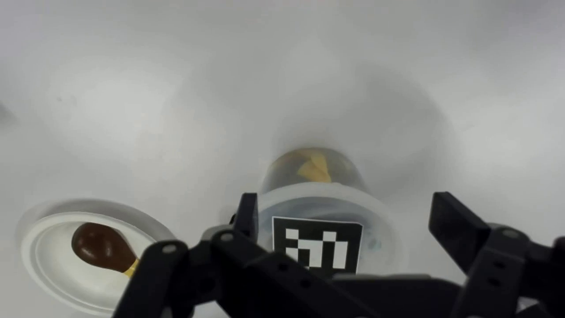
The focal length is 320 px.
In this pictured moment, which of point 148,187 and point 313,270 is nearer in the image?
point 313,270

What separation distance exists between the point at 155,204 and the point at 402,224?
22.9 centimetres

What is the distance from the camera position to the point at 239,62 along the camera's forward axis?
22.7cm

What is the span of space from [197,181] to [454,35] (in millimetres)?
224

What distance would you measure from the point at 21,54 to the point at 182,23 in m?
0.121

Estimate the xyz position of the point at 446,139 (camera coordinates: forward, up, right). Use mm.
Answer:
(253, 17, 127)

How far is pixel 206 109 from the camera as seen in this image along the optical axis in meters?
0.248

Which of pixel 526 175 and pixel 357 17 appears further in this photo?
pixel 526 175

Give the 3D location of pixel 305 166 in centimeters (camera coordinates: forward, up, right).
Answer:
(23.4, -0.4, 1.6)

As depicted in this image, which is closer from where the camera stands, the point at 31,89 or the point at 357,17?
the point at 357,17

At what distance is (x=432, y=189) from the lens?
0.916 feet

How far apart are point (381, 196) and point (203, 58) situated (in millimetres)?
185

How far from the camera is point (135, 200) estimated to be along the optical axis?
29.7 cm

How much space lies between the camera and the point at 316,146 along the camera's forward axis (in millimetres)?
261

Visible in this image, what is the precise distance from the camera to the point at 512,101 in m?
0.235

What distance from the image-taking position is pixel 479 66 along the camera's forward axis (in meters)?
0.223

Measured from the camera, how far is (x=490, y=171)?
268mm

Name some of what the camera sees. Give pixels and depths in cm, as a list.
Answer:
- lunchbox (314, 168): 23.0 cm
- lid (375, 230): 20.6 cm
